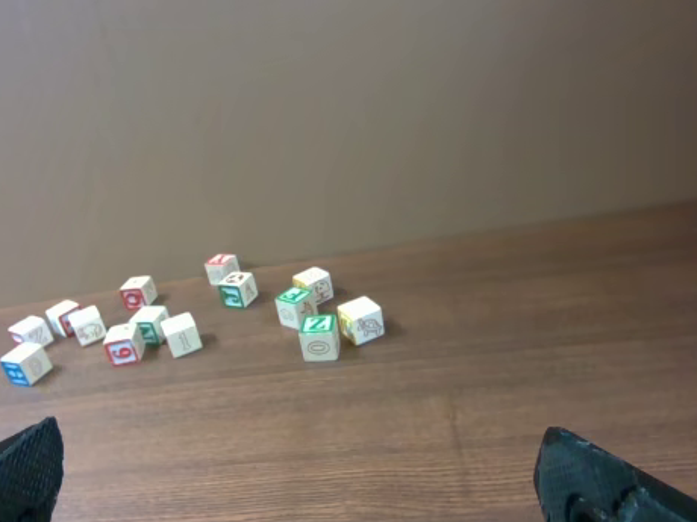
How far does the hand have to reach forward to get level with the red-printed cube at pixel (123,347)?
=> 33.8 centimetres
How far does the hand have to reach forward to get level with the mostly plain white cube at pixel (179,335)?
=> 33.6 centimetres
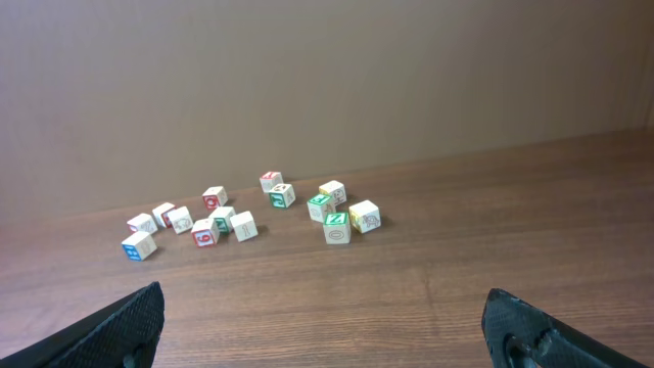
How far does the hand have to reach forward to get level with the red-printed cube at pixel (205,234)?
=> 33.8 centimetres
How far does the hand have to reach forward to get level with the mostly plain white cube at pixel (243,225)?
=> 33.6 centimetres
